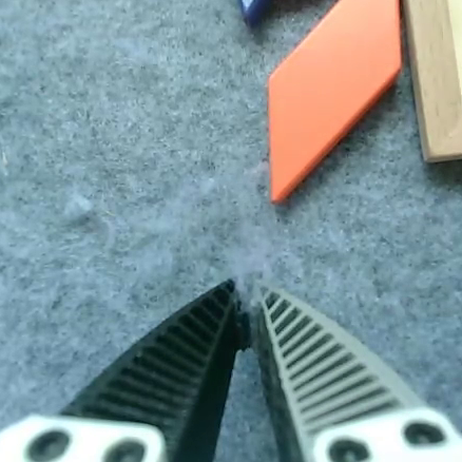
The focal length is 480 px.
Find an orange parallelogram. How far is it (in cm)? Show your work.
Location: (335, 81)
Edge pixels: (295, 47), (366, 111)
Size in the image = sqrt((366 - 295)**2 + (111 - 47)**2) = 96 px
True size ~ 2.6 cm
Depth = focal length * true size / size in the image = 480 * 2.6 / 96 = 13.0 cm
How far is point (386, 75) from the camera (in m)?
0.124
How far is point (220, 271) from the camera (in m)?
0.137
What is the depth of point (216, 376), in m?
0.102
